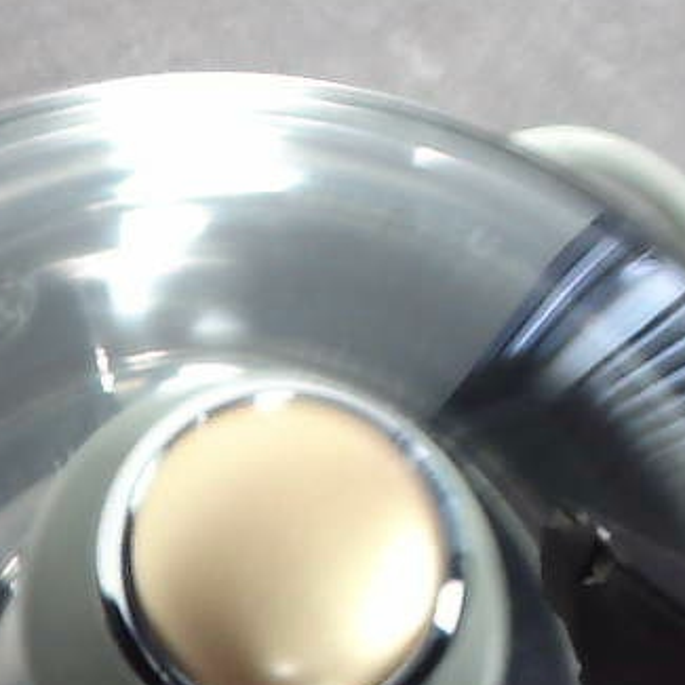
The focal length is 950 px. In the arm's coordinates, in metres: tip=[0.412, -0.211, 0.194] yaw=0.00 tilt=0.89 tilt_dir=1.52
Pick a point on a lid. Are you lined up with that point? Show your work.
Lid: at (70, 258)
Going straight down, the gripper lands at: (251, 538)
Offset right in the image ≈ -0.037 m
Offset up in the image ≈ 0.079 m
Image right, in the arm's axes = (cos(yaw), sin(yaw)) = (cos(0.00), sin(0.00)) = (1.000, 0.000)
Image up, in the arm's axes = (-sin(yaw), cos(yaw)) = (0.000, 1.000)
Move = offset right * image right + offset up * image up = -0.037 * (1.000, 0.000) + 0.079 * (0.000, 1.000) = (-0.037, 0.079) m
New position = tip + move = (0.412, -0.211) + (-0.037, 0.079) = (0.375, -0.132) m
Distance to move = sqrt((-0.037)^2 + 0.079^2) = 0.087 m
Lined up (within 0.02 m)? 0.087 >= 0.02, so no
